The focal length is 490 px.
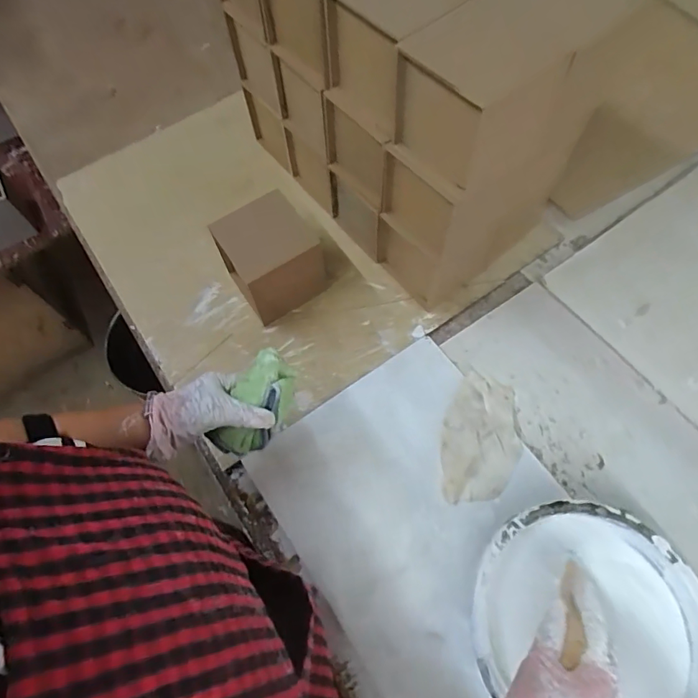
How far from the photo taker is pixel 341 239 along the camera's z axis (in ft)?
2.400

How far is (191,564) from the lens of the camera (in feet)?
0.903

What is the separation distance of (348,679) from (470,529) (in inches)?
8.04

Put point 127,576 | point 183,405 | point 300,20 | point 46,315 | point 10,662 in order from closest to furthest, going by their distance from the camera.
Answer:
1. point 10,662
2. point 127,576
3. point 183,405
4. point 300,20
5. point 46,315

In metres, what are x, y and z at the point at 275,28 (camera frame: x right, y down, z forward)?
(-0.089, -0.387, 0.586)

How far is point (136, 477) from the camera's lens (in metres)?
0.309

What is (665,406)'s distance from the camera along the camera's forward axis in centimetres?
61.8

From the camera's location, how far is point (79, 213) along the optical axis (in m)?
0.855

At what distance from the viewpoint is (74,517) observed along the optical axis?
0.254 m

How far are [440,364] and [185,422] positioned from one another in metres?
0.337

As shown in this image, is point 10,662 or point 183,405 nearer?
point 10,662

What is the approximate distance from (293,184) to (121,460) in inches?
24.23

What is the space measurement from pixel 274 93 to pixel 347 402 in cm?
45.2

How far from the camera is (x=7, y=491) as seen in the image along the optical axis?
0.792 feet

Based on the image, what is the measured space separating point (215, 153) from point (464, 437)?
0.616 metres

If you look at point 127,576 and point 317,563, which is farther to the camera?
point 317,563

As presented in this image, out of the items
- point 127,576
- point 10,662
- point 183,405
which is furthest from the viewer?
point 183,405

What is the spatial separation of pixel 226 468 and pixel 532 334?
44.7 cm

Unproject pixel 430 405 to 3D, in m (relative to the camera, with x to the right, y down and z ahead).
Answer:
(0.104, 0.072, 0.618)

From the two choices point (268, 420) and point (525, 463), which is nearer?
point (268, 420)

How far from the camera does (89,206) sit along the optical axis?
84.9 centimetres

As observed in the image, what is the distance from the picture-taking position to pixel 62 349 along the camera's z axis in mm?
1416

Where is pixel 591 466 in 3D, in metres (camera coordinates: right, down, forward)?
(0.300, 0.146, 0.600)
